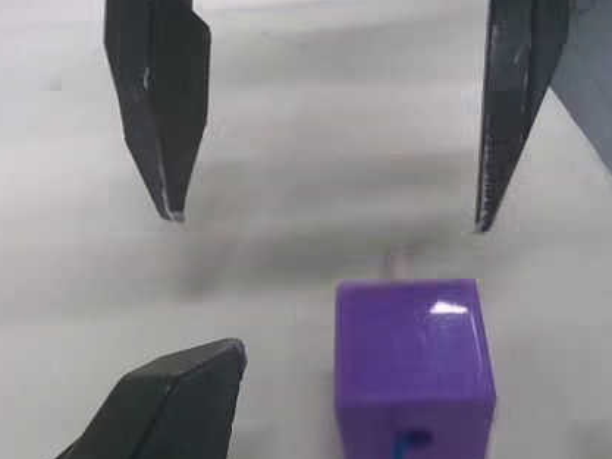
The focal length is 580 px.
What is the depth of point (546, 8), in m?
0.11
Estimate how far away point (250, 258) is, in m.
0.16
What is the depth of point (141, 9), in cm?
11.4
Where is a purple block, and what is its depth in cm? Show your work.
Pixel: (411, 346)
Opposite edges: (334, 378), (491, 375)
Apparent size = sqrt((491 - 334)^2 + (378 - 375)^2) = 157 px
True size: about 2.8 cm
Distance from the camera = focal length * true size / apparent size = 580 * 2.8 / 157 = 10.3 cm
